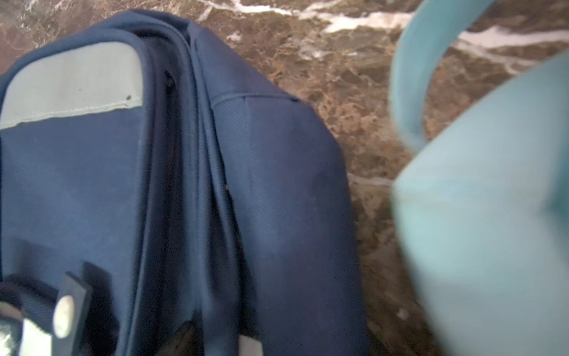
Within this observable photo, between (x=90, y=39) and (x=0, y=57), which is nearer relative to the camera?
(x=90, y=39)

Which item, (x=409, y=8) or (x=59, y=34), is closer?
(x=409, y=8)

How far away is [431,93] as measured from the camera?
4.56 inches

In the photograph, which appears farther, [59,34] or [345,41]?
[59,34]

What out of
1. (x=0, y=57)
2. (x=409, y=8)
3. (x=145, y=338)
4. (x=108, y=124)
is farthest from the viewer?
(x=0, y=57)

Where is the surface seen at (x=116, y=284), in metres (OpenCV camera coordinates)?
(-0.072, 0.043, 0.093)

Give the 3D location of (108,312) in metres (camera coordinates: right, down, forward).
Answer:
(-0.075, 0.054, 0.092)

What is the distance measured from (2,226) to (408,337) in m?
0.221

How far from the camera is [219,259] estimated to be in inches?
3.36

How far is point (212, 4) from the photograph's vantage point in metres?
0.185

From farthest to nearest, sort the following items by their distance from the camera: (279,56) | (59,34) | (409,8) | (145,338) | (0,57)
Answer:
(0,57), (59,34), (279,56), (409,8), (145,338)

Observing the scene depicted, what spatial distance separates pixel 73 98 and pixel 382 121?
15.8 cm

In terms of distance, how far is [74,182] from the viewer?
109 mm

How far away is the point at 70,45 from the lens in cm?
12.0

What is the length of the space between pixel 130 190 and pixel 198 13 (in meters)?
0.161

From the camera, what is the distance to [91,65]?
0.112m

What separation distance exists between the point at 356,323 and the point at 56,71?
18.3 centimetres

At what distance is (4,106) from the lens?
132 millimetres

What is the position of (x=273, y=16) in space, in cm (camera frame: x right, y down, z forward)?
(-0.8, -10.2, 16.0)

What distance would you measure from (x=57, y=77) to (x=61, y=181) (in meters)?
0.054

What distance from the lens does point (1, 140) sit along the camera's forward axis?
130 millimetres

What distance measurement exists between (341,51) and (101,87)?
127 millimetres

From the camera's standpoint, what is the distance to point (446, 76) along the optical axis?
0.115 m
